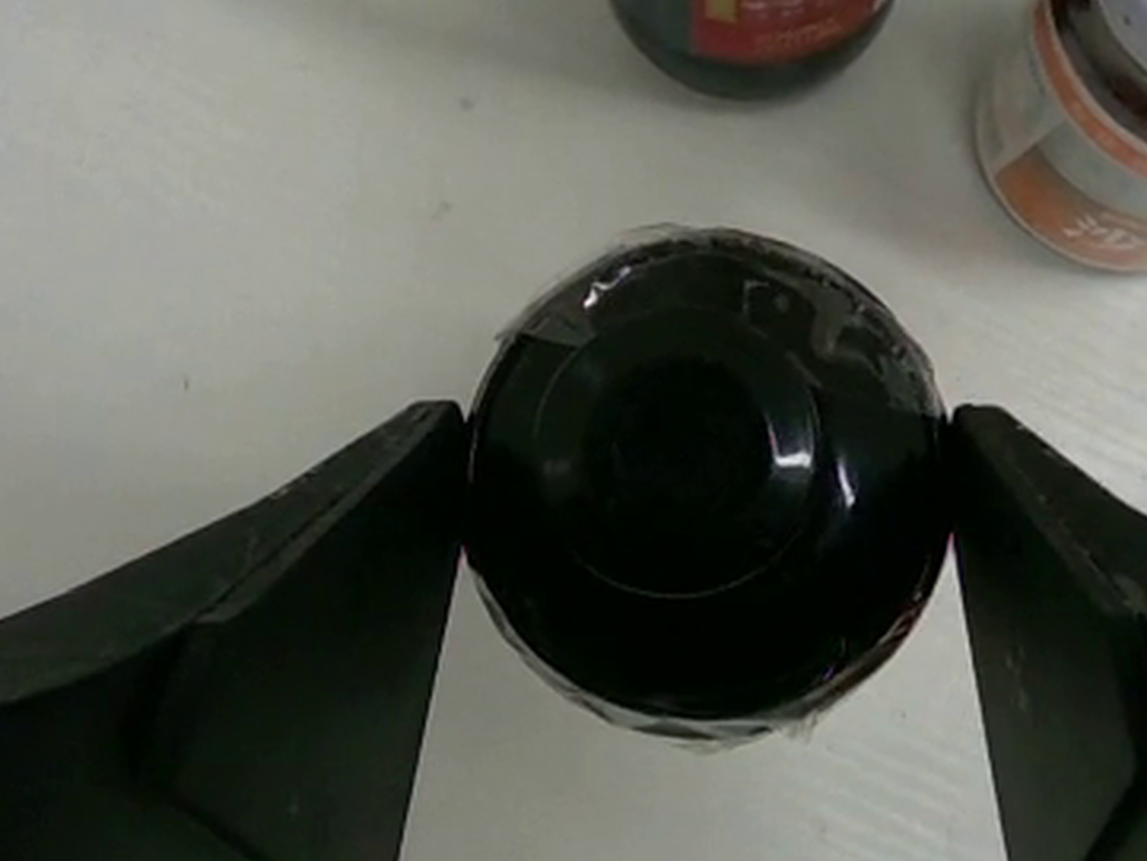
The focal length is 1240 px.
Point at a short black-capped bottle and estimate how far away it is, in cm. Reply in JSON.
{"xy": [710, 424], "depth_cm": 12.5}
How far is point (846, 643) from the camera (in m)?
0.131
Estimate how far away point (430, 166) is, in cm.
26.4
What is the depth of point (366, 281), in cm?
25.8
